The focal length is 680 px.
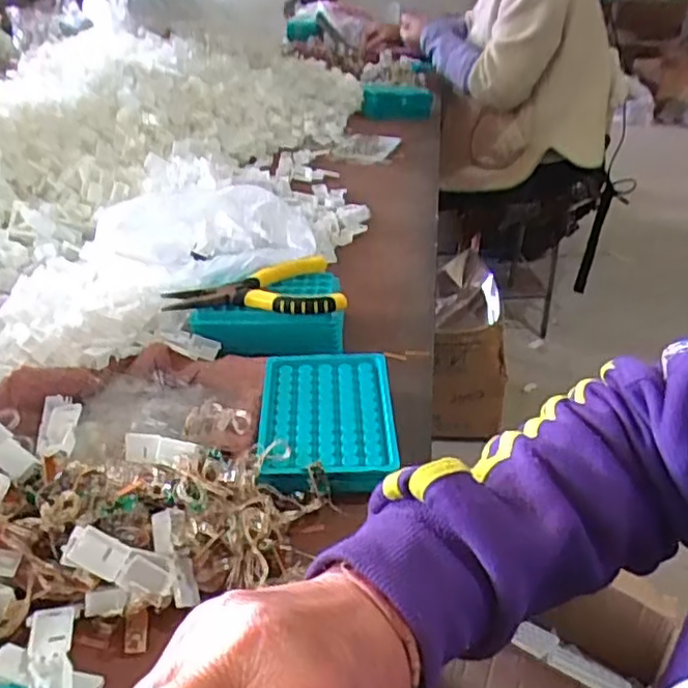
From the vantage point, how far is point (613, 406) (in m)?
0.349

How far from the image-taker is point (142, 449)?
0.453 metres

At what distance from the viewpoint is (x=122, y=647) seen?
1.190ft

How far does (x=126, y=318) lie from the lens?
57.3 centimetres

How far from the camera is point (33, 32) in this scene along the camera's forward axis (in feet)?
5.640

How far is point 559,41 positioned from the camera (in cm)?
201.7

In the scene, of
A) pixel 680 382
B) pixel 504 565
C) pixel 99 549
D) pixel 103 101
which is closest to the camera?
pixel 504 565

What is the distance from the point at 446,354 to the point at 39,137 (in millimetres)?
879

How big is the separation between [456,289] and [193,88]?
84.8 cm

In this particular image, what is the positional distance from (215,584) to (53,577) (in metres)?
0.088

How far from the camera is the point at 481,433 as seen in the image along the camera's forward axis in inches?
59.61

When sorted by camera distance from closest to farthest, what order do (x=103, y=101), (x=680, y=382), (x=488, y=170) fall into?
(x=680, y=382) < (x=103, y=101) < (x=488, y=170)

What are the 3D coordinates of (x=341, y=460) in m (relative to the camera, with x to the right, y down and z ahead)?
(-0.002, 0.079, 0.459)

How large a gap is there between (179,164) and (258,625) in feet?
2.524

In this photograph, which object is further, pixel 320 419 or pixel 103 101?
pixel 103 101

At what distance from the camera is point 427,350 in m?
0.620

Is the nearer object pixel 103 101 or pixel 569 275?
pixel 103 101

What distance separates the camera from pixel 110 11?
4.113ft

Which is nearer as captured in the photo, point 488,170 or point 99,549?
point 99,549

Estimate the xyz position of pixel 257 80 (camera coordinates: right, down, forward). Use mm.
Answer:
(-152, -463, 1190)

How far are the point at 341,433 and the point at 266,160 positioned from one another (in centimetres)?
73.6

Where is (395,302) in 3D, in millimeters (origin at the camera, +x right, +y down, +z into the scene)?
(54, -44, 713)

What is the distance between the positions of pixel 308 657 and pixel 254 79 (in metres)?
1.142
